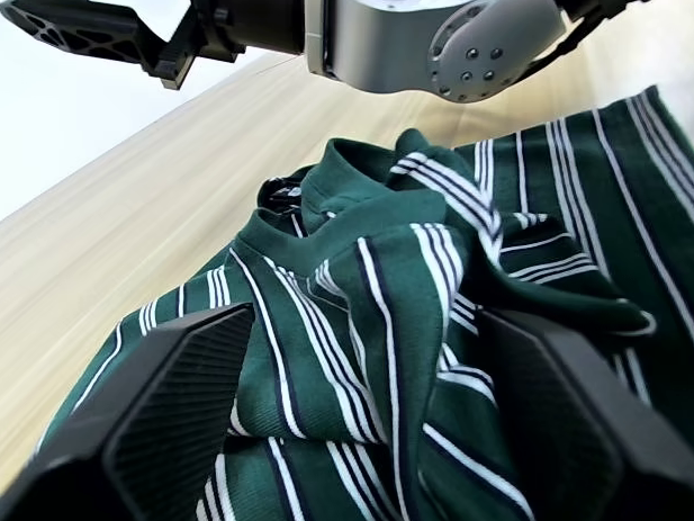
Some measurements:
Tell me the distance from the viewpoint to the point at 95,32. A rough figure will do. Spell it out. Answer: sixteen centimetres
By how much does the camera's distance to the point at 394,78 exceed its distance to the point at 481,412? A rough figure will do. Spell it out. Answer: eleven centimetres
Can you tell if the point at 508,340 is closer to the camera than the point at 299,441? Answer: yes
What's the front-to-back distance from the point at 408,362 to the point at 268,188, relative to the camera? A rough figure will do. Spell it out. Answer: eleven centimetres
